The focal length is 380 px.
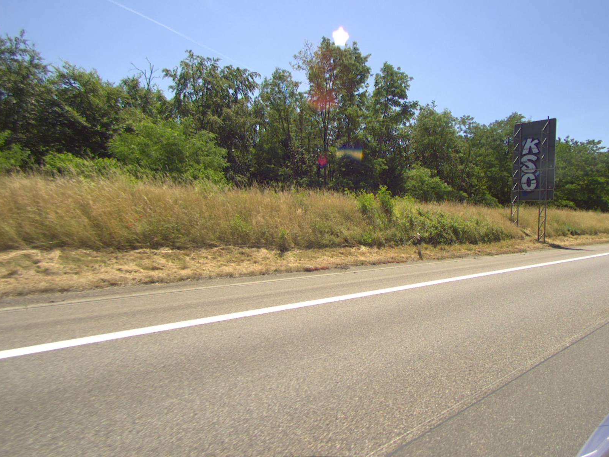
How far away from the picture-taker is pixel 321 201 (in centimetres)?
1751

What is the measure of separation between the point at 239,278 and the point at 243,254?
2.35m

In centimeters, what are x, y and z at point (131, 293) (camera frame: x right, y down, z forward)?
(-364, 132, 814)

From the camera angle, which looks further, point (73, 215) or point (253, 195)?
point (253, 195)

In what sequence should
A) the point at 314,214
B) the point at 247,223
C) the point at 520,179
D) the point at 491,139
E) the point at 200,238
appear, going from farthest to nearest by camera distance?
the point at 491,139, the point at 520,179, the point at 314,214, the point at 247,223, the point at 200,238

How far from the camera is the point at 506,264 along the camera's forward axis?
13975 mm

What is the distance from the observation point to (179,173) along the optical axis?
2315cm

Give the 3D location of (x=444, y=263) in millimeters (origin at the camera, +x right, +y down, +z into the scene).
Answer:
(5403, 1288, 14346)

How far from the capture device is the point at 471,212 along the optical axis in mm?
23755

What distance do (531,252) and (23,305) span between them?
22.2 m

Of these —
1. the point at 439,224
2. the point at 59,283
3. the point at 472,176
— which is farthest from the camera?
the point at 472,176

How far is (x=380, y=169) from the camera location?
38.3 meters

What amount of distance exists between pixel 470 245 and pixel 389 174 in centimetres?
1763

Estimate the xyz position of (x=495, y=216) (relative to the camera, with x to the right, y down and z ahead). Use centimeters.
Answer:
(1346, -84, 2599)

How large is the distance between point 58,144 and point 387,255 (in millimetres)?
27963

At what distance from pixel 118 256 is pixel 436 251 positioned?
1276 cm

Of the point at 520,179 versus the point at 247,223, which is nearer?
the point at 247,223

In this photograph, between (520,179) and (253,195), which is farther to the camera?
(520,179)

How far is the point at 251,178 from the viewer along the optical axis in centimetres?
3546

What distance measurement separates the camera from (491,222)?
23.6 meters

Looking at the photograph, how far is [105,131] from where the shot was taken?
29.7 m

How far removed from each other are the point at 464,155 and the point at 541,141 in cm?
3002

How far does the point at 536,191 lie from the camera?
93.4 feet
